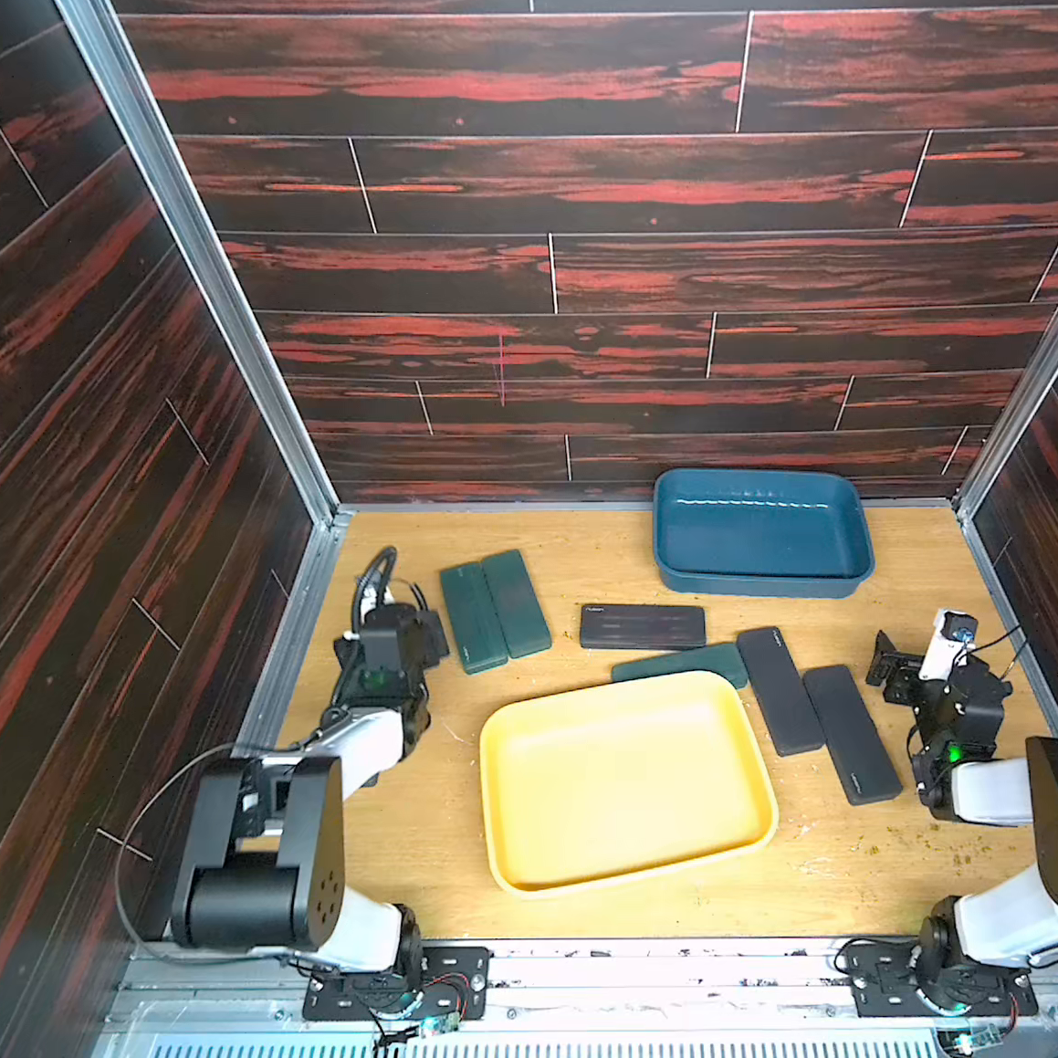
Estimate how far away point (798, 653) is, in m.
1.04
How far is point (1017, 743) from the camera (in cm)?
95.1
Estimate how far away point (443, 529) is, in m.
1.20
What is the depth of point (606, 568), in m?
1.15
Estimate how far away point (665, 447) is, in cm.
115.7
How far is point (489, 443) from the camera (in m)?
1.14
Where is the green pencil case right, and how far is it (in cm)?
(524, 632), 104.9 cm
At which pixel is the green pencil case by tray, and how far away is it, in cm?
(726, 657), 102.9 cm
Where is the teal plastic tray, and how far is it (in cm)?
(776, 535), 116.6 cm
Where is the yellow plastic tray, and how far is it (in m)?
(617, 782), 0.887 m
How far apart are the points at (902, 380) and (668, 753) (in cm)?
67.3
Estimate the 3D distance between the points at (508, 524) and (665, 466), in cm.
30.2
